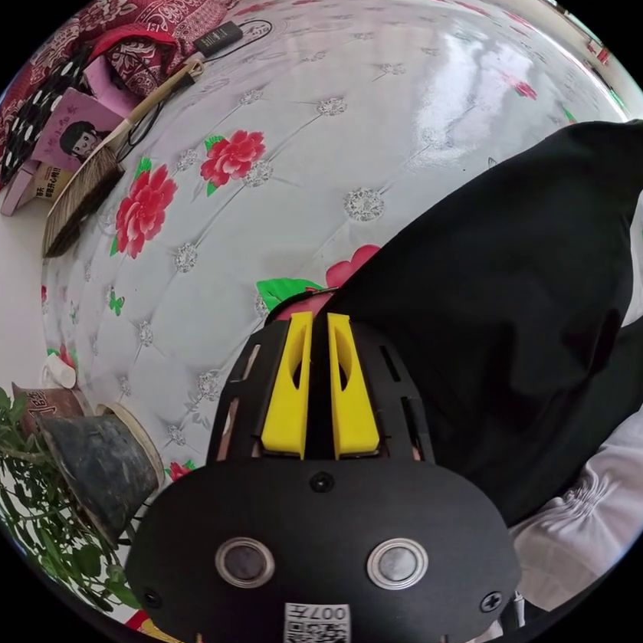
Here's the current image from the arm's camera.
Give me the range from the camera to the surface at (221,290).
It's about 22.2 cm away.
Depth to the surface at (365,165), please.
About 18.7 cm from the camera.
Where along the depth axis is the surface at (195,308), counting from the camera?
I'd say 23.0 cm.
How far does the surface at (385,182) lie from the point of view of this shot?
18.5 cm.
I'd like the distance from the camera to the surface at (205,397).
23.9 cm or so.
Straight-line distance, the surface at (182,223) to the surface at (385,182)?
The distance is about 24.7 cm.
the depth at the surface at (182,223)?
The surface at (182,223) sits about 22.6 cm away.
